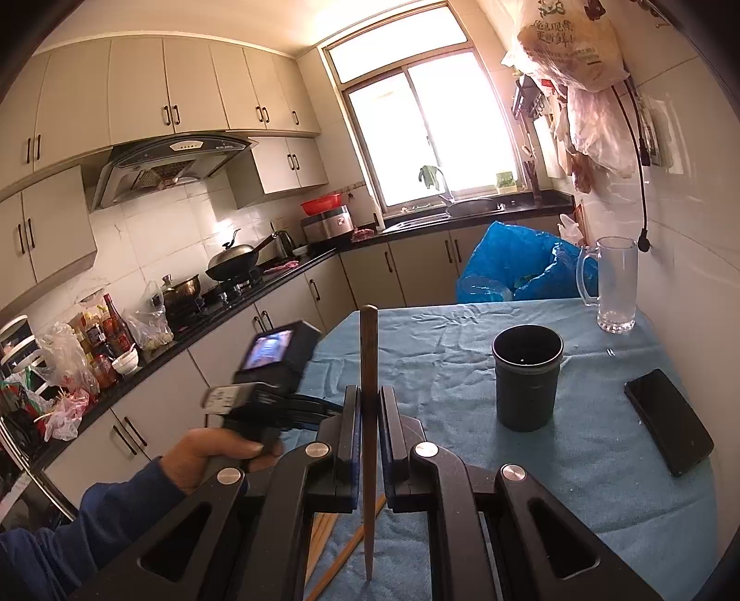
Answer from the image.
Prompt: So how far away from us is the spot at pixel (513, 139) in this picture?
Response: 145.8 cm.

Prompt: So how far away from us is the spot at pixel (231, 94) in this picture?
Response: 118.3 cm.

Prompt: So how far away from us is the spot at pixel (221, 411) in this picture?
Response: 20.8 cm.

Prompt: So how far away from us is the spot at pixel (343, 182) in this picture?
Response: 211.4 cm.

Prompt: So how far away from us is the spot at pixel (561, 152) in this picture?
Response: 74.3 cm.

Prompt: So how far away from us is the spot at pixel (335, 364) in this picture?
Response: 54.8 cm.

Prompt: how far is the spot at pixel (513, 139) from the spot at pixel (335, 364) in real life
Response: 193.9 cm.

